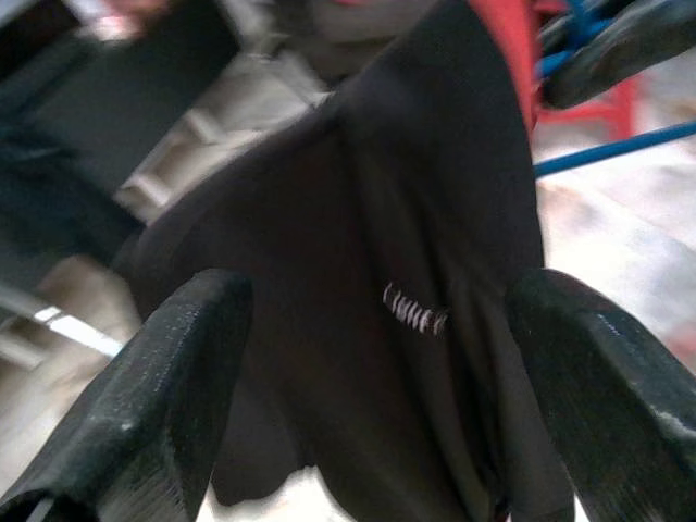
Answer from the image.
Operator: How far off is point (561, 293) from whoever took this picture, in cm?
Robot: I'd say 8.1 centimetres.
Operator: How far off is point (227, 303) from whoever took this picture, in cm?
Robot: I'd say 8.2 centimetres.
Operator: How far off is point (213, 211) from whoever took this picture, in cm?
Robot: I'd say 14.9 centimetres.
